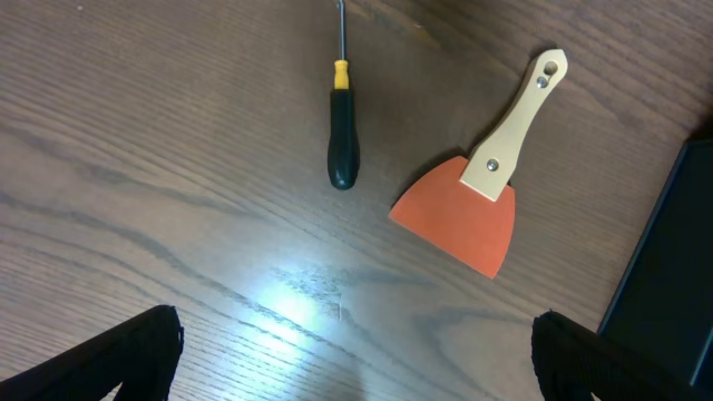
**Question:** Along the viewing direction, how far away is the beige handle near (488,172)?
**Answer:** 280 mm

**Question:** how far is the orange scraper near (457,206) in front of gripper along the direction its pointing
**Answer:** 181 mm

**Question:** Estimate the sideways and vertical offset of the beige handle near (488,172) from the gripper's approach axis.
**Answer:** right 100 mm and down 31 mm

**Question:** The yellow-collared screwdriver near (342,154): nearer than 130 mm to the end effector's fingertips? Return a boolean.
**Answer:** false

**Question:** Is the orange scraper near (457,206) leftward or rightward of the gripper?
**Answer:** right

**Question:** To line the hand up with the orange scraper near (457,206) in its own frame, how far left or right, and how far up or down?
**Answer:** right 76 mm and down 56 mm

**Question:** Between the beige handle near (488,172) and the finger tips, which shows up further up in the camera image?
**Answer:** the beige handle near (488,172)

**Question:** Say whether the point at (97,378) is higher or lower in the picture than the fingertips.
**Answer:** lower

